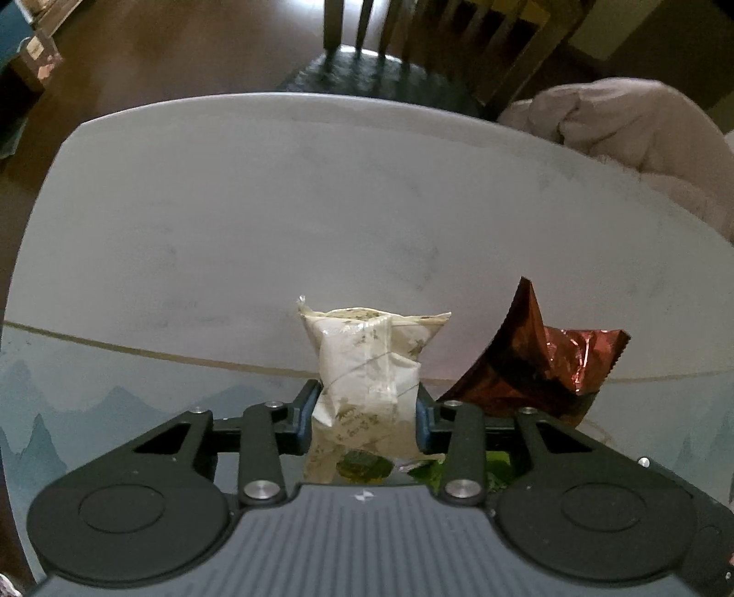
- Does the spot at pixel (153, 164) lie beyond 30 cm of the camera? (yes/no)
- No.
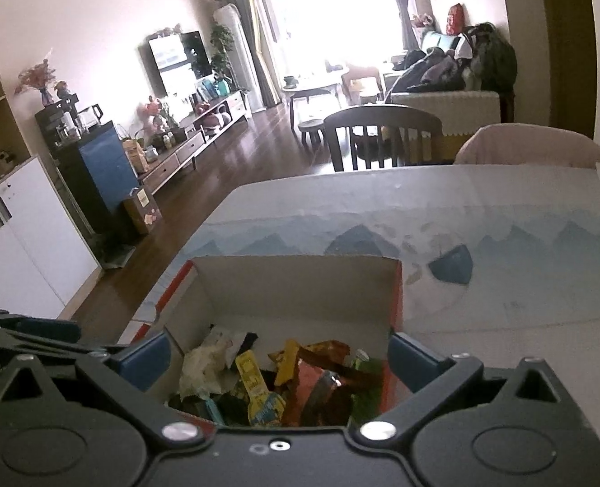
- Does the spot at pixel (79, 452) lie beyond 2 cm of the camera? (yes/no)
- Yes.
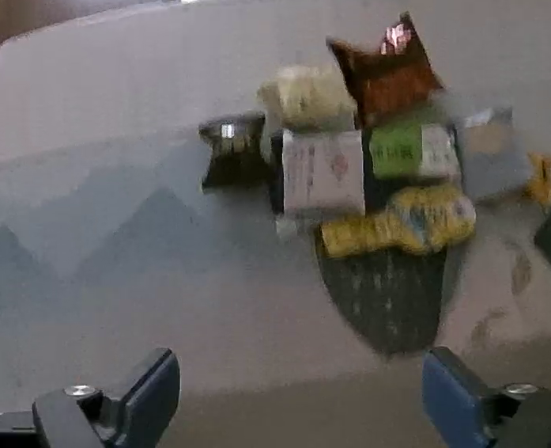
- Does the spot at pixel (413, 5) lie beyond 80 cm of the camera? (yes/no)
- No.
